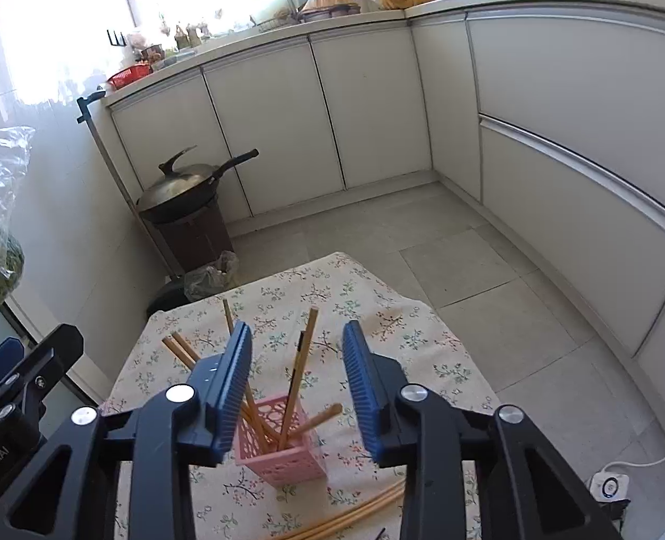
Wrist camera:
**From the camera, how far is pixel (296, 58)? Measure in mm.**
Approximately 983 millimetres.

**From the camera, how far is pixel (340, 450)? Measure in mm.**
Approximately 361 millimetres.

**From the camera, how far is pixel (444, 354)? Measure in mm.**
Approximately 440 millimetres.

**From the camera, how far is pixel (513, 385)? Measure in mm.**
Approximately 620 millimetres.

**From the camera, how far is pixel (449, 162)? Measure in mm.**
Approximately 1175 millimetres.

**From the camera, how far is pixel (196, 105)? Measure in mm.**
Approximately 1002 millimetres.

